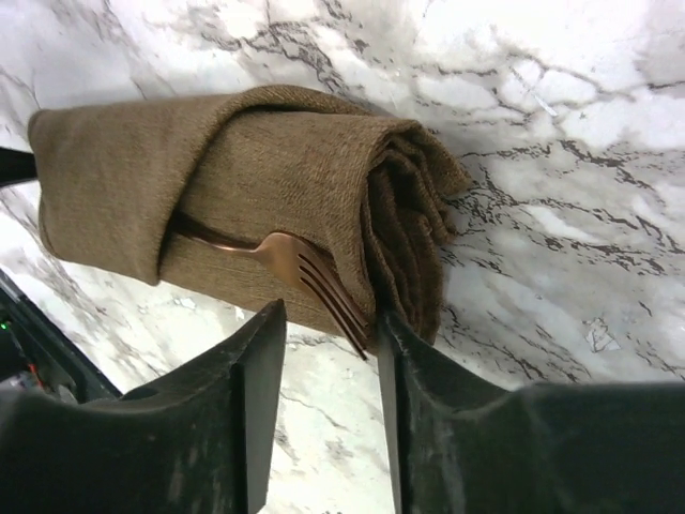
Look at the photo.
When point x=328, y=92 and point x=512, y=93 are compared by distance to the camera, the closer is point x=512, y=93.
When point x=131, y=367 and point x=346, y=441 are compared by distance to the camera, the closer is point x=346, y=441.
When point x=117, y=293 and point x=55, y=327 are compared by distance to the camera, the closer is point x=117, y=293.
